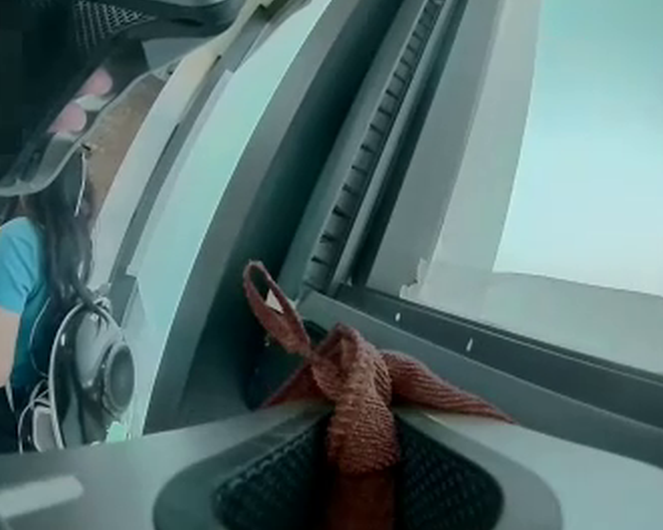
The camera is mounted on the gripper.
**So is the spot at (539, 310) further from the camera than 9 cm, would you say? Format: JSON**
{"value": true}

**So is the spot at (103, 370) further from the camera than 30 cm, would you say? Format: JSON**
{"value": true}

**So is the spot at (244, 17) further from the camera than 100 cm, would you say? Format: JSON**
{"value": true}

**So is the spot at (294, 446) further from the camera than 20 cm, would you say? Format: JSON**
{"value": false}

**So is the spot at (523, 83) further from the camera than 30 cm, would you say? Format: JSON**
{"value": false}

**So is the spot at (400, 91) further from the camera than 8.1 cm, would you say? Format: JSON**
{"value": true}

